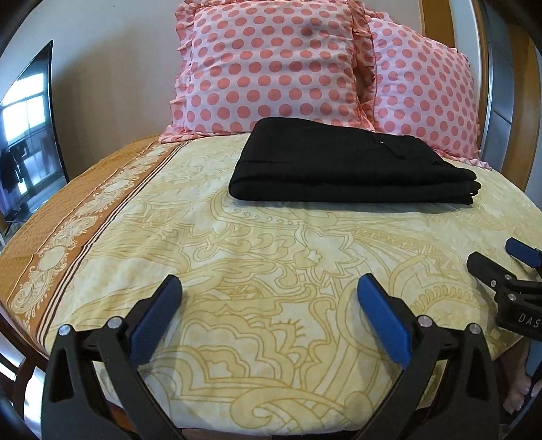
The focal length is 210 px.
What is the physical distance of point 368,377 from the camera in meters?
0.07

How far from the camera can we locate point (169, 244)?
151mm

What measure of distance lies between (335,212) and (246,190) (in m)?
0.08

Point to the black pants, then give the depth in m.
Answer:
(347,167), 0.190 m

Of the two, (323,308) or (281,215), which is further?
(281,215)

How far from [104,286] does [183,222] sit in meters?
0.09

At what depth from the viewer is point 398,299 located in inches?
3.21

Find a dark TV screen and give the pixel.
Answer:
(27, 133)

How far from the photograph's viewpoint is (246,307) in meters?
0.11

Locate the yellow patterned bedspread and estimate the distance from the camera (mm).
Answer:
(257,250), 148 mm

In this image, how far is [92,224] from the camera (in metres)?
0.17

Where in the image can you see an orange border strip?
(75, 215)

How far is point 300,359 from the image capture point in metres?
0.09

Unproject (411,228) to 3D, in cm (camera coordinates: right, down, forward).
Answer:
(12.9, 0.8, 16.3)

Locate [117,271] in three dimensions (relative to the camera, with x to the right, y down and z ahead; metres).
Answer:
(-0.113, 0.038, 0.123)

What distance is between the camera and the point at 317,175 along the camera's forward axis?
188 mm

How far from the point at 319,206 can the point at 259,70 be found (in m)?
0.38

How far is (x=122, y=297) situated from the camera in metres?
0.11

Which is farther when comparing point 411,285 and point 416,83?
point 416,83

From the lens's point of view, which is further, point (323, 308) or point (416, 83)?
point (416, 83)

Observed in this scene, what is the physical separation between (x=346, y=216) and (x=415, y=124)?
17.01 inches
